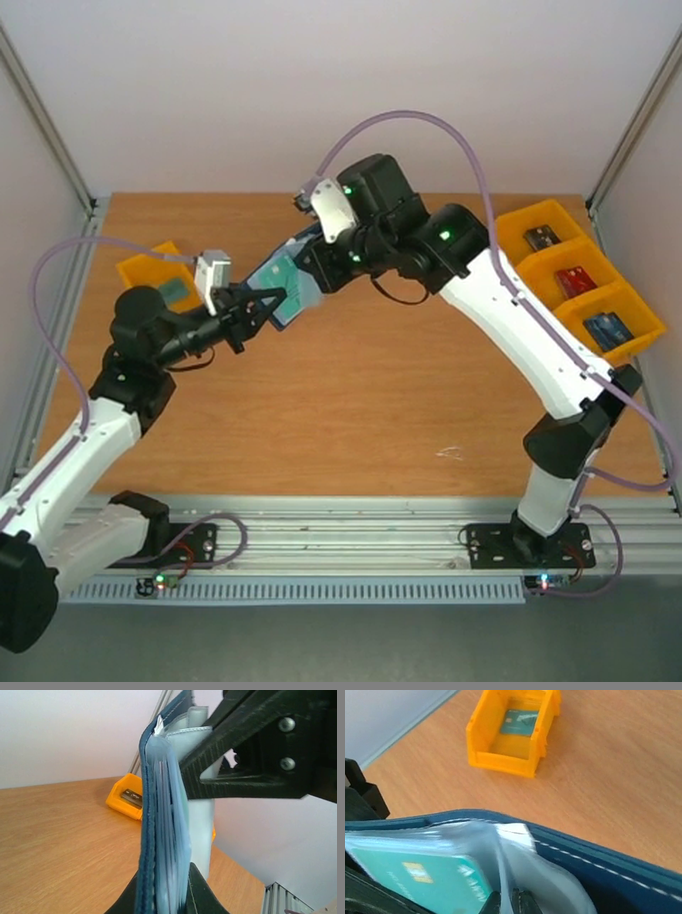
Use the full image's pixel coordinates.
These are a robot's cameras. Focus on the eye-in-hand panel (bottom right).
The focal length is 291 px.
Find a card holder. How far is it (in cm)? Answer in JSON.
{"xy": [644, 901], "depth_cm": 7.2}
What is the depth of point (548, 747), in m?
0.51
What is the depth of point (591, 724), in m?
0.51
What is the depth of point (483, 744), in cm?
51.3
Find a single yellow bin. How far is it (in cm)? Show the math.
Pixel: (478, 738)
Endpoints: (475, 709), (551, 725)
Size in the image = sqrt((551 - 475)**2 + (725 - 709)**2) = 78 px
True size ~ 13.3 cm
Distance = focal length * true size / size in the image = 291 * 13.3 / 78 = 49.6 cm
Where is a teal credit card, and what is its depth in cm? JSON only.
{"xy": [415, 875], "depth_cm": 10.3}
